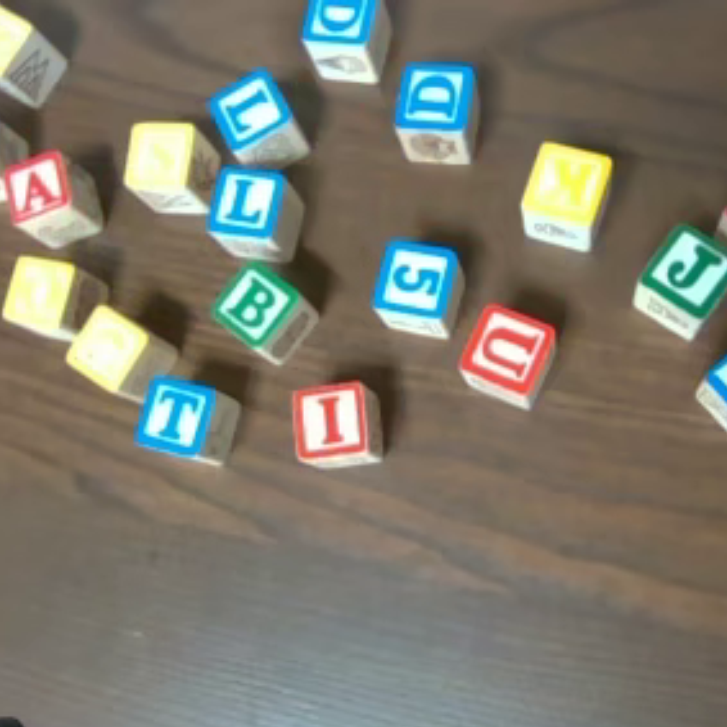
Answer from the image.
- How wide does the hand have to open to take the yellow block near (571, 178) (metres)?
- 0.030 m
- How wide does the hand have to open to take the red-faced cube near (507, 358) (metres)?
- 0.033 m
